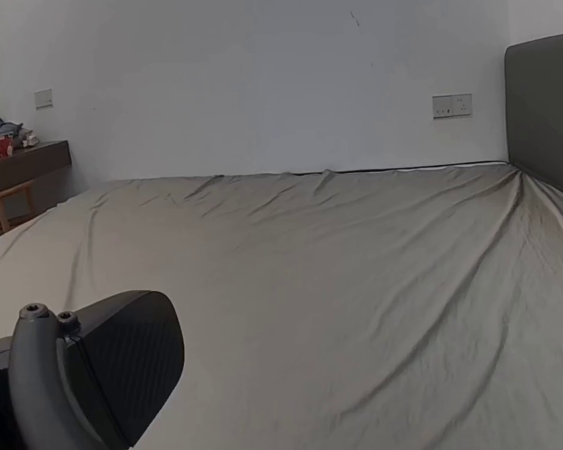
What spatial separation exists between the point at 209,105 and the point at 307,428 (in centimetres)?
134.6

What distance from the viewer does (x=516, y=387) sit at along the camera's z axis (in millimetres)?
355

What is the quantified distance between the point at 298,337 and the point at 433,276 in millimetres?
290

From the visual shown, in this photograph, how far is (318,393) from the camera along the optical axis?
0.450m

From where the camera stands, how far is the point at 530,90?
89.2cm

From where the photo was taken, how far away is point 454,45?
1121mm

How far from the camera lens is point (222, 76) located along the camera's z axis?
1.387m

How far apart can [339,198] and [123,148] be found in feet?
3.796

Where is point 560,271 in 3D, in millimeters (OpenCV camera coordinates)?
(525, 129, 517)

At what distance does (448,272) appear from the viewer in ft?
2.081

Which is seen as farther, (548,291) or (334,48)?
(334,48)

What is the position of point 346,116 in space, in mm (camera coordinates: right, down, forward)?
(265, -446, 1344)

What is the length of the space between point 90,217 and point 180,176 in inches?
20.76

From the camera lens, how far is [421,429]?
0.355 m

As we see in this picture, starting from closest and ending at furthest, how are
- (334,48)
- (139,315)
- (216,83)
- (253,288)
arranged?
(139,315), (253,288), (334,48), (216,83)

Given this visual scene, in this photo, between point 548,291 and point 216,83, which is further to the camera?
point 216,83

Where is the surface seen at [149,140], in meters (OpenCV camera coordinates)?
(-0.654, -0.367, 1.583)

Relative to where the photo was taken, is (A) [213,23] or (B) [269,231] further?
(A) [213,23]

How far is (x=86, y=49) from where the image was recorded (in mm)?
1478

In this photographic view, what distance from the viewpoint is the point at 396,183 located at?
1.190 m

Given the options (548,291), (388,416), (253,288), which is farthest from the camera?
(253,288)

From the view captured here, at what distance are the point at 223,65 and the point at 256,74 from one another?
0.521ft

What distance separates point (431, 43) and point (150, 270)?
1.289 meters
